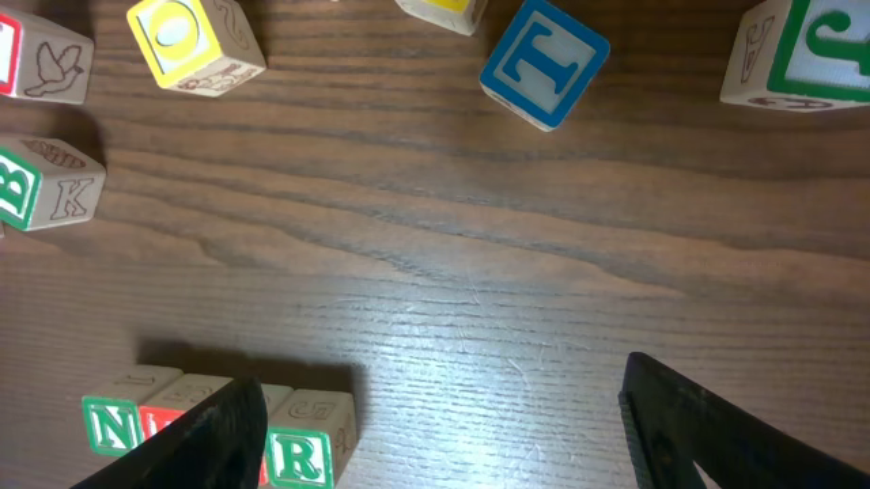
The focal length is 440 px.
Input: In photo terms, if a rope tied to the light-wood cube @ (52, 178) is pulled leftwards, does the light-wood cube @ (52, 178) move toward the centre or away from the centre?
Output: away from the centre
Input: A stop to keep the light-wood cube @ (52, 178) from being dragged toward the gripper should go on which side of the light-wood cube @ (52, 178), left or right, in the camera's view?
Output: right
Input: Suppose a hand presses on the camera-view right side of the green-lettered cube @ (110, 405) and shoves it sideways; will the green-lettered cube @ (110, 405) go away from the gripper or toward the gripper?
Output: away from the gripper
